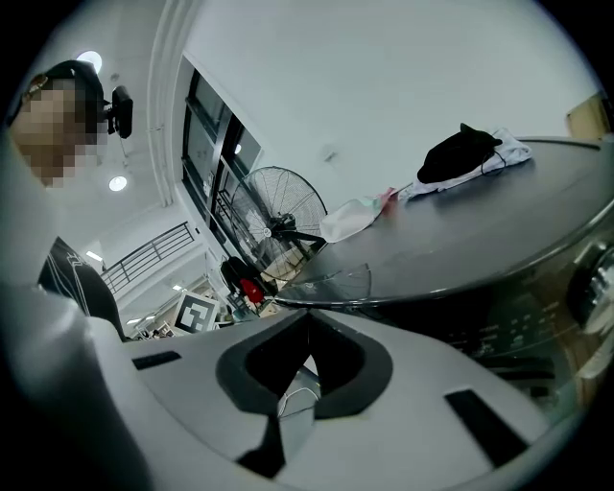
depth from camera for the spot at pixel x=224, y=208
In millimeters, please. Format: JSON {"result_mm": 2705}
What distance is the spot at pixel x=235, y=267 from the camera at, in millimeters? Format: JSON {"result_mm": 3020}
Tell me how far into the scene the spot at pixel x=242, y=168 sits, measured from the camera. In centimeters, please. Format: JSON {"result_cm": 199.6}
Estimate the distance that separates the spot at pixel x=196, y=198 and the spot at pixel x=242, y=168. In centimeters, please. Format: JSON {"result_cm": 295.0}
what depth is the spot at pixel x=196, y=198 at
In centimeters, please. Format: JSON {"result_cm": 368.6}
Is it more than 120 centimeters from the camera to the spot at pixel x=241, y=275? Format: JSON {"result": true}
